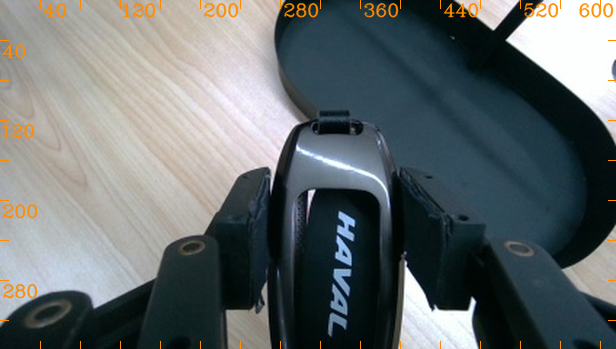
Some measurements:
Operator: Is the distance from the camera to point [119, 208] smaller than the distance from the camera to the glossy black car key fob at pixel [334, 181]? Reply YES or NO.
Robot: NO
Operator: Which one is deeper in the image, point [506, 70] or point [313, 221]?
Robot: Comparing point [506, 70] and point [313, 221], the more distant object is point [506, 70].
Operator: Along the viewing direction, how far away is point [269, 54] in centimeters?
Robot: The depth of point [269, 54] is 28.0 cm.
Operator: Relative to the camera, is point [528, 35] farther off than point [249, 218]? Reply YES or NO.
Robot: YES
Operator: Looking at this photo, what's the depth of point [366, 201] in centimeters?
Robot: Looking through the camera, point [366, 201] is about 8.6 cm away.
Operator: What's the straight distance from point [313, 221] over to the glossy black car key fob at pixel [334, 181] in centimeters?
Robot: The direct distance between point [313, 221] and the glossy black car key fob at pixel [334, 181] works out to 1.3 cm.
